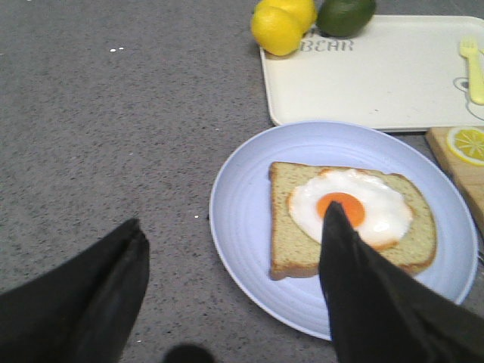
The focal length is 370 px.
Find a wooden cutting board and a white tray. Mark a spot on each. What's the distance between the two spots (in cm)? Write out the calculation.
Wooden cutting board: pixel (466, 175), depth ≈ 37.2 cm
White tray: pixel (395, 77), depth ≈ 50.5 cm
Gap in the image plane ≈ 13.0 cm
Depth gap = 50.5 - 37.2 = 13.3 cm
Distance = sqrt(gap in the image plane^2 + depth gap^2) = sqrt(13.0^2 + 13.3^2) = 18.6 cm
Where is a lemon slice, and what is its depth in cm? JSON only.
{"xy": [464, 140], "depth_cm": 40.0}
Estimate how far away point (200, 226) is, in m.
0.342
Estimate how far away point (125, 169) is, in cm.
38.4
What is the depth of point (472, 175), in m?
0.372
